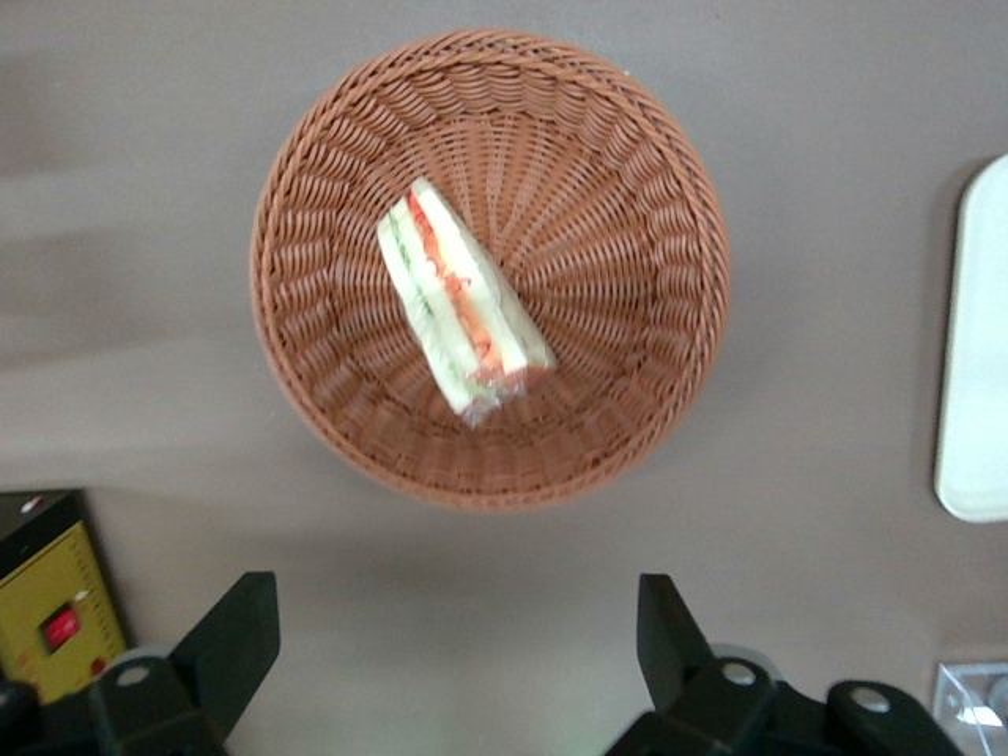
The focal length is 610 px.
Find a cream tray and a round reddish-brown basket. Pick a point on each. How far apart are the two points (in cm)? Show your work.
Cream tray: pixel (975, 363), depth ~ 43.0 cm
Round reddish-brown basket: pixel (630, 237), depth ~ 39.7 cm
Offset across the image ~ 26.4 cm
Depth offset = 43.0 - 39.7 = 3.3 cm
Total distance = sqrt(offset across the image**2 + depth offset**2) = sqrt(26.4**2 + 3.3**2) = 26.6 cm
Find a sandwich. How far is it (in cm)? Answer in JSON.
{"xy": [457, 307], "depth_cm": 33.0}
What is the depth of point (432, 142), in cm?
38.6
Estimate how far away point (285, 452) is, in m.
0.473
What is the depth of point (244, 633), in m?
0.129
